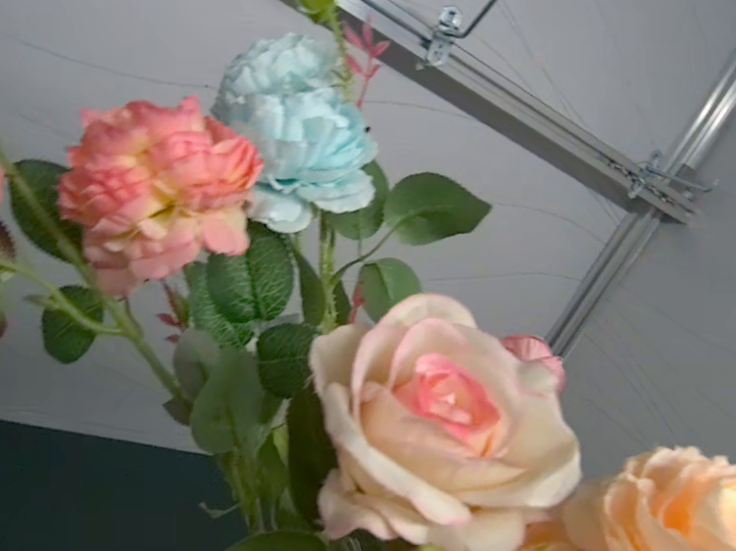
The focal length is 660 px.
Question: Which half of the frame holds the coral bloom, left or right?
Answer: Left

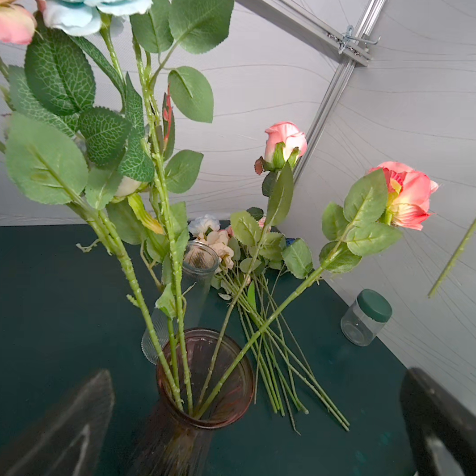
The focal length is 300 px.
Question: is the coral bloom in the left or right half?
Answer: Right

